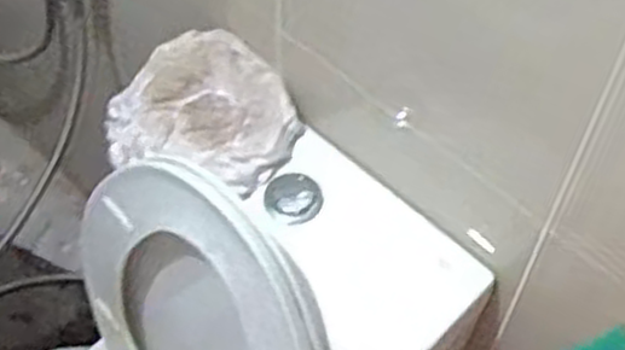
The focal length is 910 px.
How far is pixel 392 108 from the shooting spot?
0.86 m

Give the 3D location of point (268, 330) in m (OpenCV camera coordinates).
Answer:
(-0.037, 0.133, 0.775)

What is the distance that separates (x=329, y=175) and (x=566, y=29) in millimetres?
250

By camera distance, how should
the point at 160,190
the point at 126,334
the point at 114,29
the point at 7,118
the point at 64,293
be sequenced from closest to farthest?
the point at 160,190 → the point at 126,334 → the point at 114,29 → the point at 64,293 → the point at 7,118

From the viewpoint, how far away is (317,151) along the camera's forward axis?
859 mm

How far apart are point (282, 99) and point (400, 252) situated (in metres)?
0.18

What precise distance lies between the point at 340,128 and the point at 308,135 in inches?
1.22

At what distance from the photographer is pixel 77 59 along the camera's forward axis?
1099mm

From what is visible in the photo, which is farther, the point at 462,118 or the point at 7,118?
the point at 7,118

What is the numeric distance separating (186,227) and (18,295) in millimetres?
764

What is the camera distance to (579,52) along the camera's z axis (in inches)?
30.56

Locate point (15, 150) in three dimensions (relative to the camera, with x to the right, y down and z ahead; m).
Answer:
(-0.558, -0.047, 1.700)

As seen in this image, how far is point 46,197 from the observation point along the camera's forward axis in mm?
1580

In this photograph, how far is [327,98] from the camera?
2.832 feet

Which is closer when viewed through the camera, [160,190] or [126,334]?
[160,190]

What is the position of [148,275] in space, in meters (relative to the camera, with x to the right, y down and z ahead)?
(-0.169, 0.104, 0.931)

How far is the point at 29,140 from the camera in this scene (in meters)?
1.71

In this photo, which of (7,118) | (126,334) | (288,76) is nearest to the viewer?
(288,76)

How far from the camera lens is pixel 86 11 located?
1049 millimetres

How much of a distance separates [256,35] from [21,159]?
96.7 cm

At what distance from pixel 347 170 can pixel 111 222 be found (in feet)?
0.75

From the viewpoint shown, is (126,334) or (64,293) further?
(64,293)

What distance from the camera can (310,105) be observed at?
86.5cm
